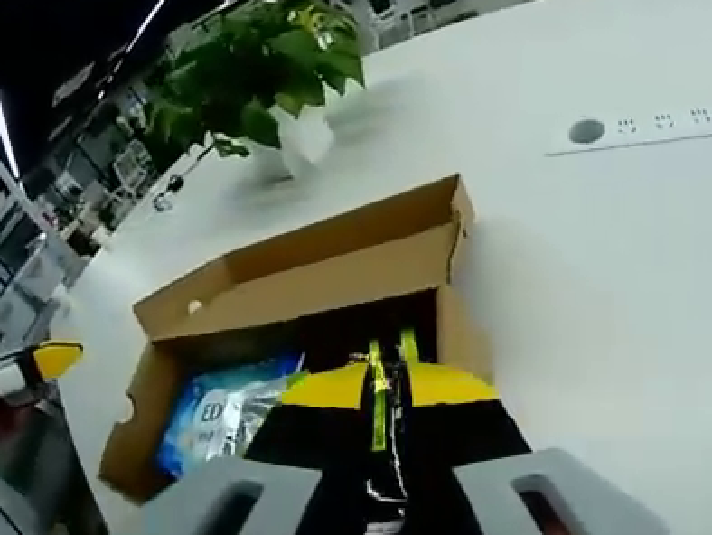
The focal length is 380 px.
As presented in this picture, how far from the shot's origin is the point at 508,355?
0.238 m

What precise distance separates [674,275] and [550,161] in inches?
6.98

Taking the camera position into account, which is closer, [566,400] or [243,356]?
[566,400]

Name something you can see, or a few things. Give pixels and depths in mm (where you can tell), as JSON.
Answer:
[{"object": "lid", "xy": [329, 286]}, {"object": "plant", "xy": [257, 69], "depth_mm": 471}, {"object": "socket strip", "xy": [673, 127], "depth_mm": 248}]

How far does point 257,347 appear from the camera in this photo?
28.0cm

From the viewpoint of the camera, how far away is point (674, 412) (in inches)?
5.73

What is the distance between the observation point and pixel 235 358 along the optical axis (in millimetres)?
303

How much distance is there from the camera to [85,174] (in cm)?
471.2

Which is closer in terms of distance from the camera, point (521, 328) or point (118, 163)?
point (521, 328)

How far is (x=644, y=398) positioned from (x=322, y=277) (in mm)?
260

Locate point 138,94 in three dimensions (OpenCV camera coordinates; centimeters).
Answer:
(-356.1, -255.1, 490.9)

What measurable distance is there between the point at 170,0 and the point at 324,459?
6.580 meters

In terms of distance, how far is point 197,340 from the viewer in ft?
0.983

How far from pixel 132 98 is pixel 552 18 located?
245.84 inches

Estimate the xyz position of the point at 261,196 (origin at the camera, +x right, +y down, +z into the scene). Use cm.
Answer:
(-17.2, -12.4, 66.2)

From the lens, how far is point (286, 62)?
0.479m

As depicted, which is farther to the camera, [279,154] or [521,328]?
[279,154]

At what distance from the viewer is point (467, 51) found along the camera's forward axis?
61.6 cm
